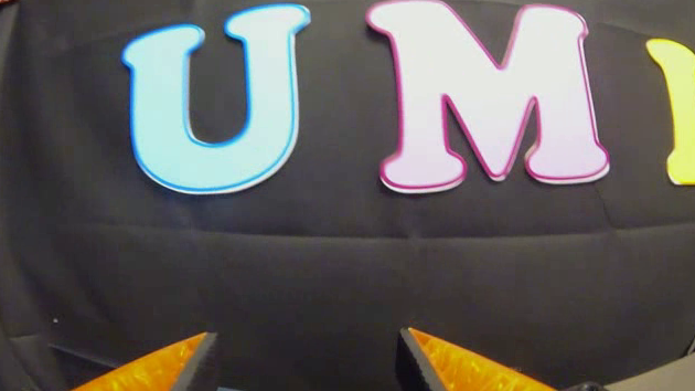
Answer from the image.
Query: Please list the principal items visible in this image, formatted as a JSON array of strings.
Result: ["light blue letter U", "pink and white letter M", "partially visible yellow shape", "black fabric-like backdrop", "two orange gripper fingers with dark edges"]
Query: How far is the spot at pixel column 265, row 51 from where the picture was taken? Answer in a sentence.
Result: In this image, the depth of the spot at pixel column 265, row 51 is roughly 502 millimeters.
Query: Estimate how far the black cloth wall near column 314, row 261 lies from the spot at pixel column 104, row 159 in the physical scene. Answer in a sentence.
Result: The segment joining the spot at pixel column 104, row 159 and the black cloth wall near column 314, row 261 has a length of 431 millimeters.
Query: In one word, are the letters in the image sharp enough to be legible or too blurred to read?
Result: Legible
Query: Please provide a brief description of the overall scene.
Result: A wrist-mounted or hand-held gripper camera faces a dark, creased backdrop on which large, colourful cut-out letters are displayed. A light blue U and a pink and white M are fully visible, while a yellow shape is cut off at the right edge. The tips of two orange gripper fingers extend into the view from the bottom.
